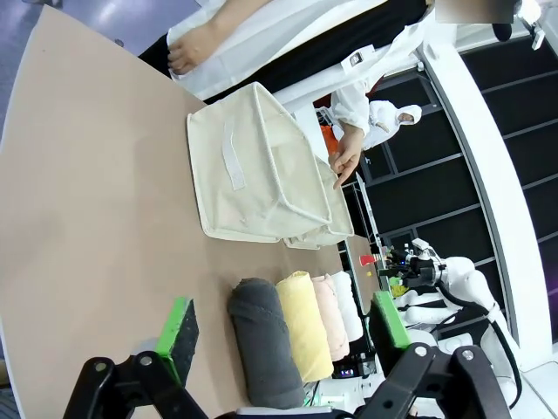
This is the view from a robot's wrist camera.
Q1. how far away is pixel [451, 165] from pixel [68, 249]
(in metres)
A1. Estimated: 4.92m.

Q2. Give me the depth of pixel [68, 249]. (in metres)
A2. Close to 0.25m.

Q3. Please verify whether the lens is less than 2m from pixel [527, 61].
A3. no

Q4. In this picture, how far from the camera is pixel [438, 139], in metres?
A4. Depth: 4.31m.

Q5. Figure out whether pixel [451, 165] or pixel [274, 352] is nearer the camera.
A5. I'd say pixel [274, 352].

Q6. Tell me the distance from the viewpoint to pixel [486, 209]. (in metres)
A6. 3.95m, roughly.

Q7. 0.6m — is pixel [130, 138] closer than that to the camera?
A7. yes

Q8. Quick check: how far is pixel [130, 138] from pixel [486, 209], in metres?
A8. About 4.84m, straight-line.

